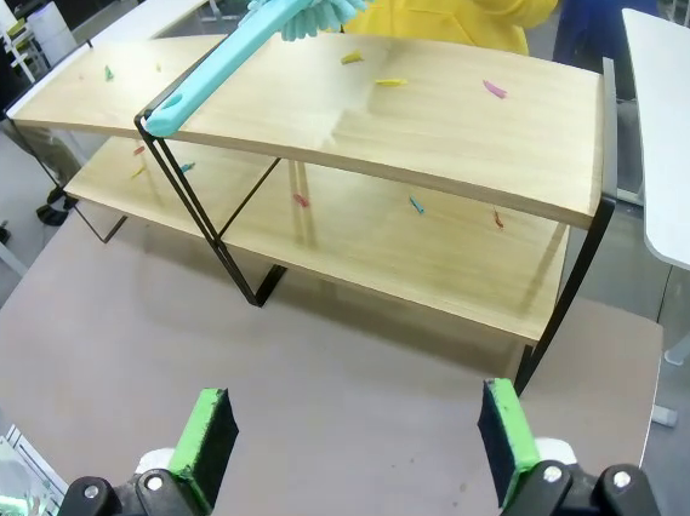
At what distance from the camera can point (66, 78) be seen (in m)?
0.566

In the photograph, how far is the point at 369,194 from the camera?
0.536 meters

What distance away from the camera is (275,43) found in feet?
1.490

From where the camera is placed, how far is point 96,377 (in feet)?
2.083

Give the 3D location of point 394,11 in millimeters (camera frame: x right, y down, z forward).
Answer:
(84, -420, 662)

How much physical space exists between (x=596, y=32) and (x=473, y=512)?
201.1cm

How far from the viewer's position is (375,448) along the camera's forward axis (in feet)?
1.666

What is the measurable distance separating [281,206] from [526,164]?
13.24 inches

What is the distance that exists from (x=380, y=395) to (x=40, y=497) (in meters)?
0.735

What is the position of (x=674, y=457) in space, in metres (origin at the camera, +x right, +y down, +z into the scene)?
(1.068, 0.635, 1.022)

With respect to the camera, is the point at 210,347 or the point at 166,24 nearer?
the point at 210,347

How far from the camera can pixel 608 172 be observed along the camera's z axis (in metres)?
0.250

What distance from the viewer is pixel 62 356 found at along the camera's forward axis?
0.671 metres

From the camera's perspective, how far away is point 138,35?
1583 mm

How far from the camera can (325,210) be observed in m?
0.532

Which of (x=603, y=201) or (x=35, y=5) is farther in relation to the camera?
(x=35, y=5)

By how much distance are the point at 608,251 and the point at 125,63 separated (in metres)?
1.593

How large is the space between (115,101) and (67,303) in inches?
18.86

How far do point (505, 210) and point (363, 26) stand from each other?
0.456 metres

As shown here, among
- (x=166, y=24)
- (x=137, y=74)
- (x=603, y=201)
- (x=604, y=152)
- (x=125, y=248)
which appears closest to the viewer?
(x=603, y=201)

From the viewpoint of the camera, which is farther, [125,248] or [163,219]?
[125,248]

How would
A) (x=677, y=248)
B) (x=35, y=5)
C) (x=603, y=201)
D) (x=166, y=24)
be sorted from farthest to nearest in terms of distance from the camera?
(x=35, y=5), (x=166, y=24), (x=677, y=248), (x=603, y=201)

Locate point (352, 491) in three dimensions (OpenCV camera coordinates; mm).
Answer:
(9, 283, 481)
